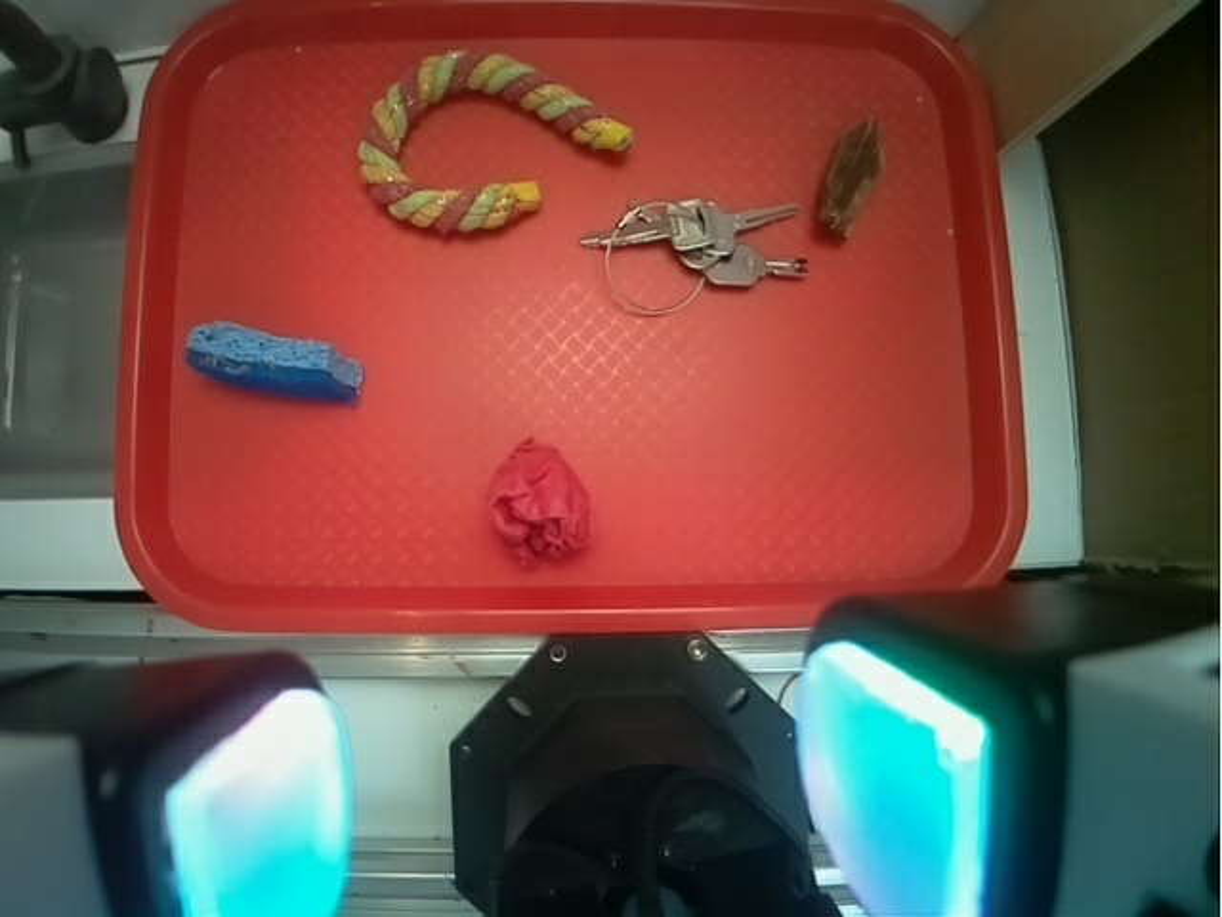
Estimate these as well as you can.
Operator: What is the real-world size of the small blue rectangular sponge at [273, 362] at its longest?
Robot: about 7.4 cm
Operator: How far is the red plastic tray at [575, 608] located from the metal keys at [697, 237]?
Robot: about 17.4 cm
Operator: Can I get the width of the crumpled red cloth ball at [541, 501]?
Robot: about 3.8 cm
